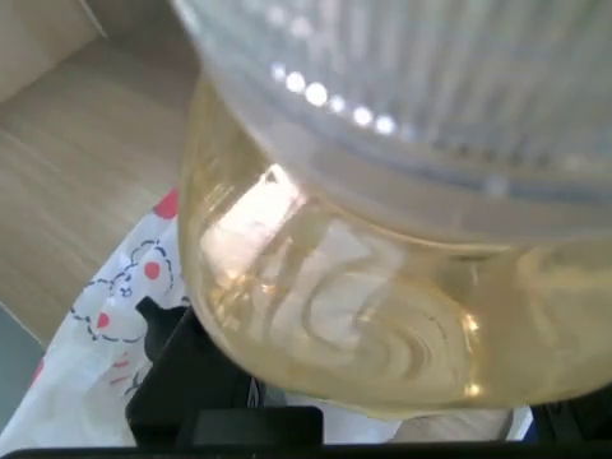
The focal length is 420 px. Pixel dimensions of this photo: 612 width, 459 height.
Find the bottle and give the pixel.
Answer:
(436, 255)

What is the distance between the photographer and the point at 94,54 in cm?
63.0

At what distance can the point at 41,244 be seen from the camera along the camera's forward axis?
436 millimetres

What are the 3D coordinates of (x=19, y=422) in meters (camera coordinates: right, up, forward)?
(-0.150, -0.102, 0.235)

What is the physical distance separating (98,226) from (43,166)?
0.443 feet

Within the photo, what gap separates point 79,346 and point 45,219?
10.49 inches

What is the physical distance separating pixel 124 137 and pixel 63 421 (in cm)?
34.7

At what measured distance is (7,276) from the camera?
42.0 centimetres

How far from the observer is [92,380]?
0.252 m

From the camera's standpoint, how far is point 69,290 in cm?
39.6

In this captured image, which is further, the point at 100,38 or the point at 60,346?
the point at 100,38

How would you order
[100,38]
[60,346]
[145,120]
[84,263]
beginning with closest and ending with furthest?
[60,346] → [84,263] → [145,120] → [100,38]

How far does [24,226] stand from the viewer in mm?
454

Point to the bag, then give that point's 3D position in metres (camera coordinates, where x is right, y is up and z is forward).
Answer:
[111, 313], at (-0.112, -0.049, 0.253)

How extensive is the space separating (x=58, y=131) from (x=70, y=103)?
0.173ft

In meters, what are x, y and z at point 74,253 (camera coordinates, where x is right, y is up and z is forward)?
(-0.220, -0.023, 0.421)

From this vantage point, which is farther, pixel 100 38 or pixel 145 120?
pixel 100 38

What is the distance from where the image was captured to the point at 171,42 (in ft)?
2.035

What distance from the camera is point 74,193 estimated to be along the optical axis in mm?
469
